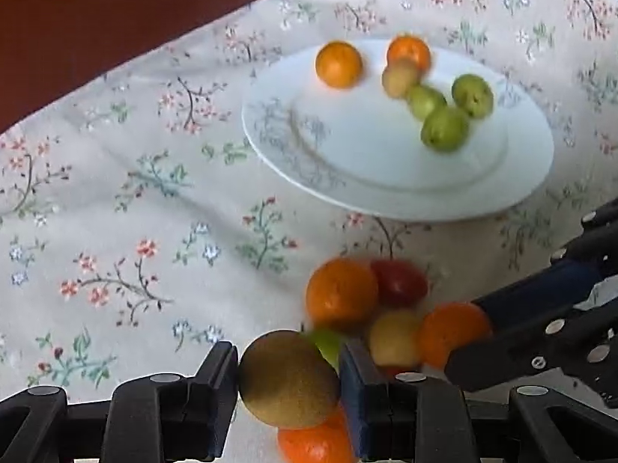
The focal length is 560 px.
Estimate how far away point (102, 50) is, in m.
0.38
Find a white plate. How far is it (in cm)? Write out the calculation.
Pixel: (351, 146)
Edges: (244, 105), (552, 156)
Span in the image = √((552 - 244)² + (156 - 105)²) = 312 px
Actual span ≈ 20.1 cm
Distance = focal length × actual span / span in the image = 560 × 20.1 / 312 = 36.1 cm
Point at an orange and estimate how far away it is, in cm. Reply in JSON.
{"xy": [451, 325], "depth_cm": 20.5}
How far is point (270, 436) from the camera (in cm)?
21.5
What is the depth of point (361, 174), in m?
0.32
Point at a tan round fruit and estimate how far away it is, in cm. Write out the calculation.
Pixel: (285, 380)
Edges: (254, 341), (317, 425)
Span in the image = √((317 - 254)² + (425 - 341)²) = 105 px
Actual span ≈ 2.9 cm
Distance = focal length × actual span / span in the image = 560 × 2.9 / 105 = 15.5 cm
